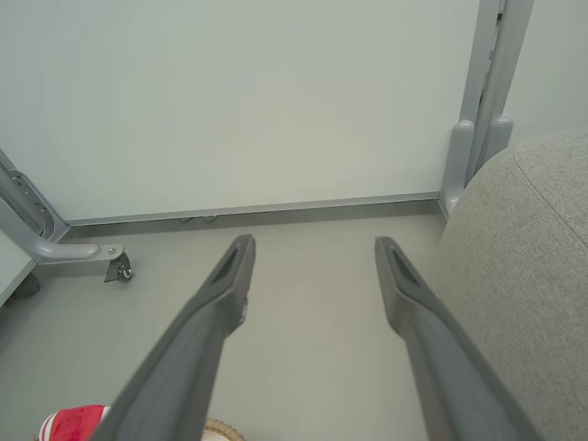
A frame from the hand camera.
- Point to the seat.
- (585, 256)
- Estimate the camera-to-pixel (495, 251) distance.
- approx. 26.6 centimetres
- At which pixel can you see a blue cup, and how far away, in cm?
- no blue cup visible
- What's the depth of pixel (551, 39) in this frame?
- approx. 43.7 centimetres
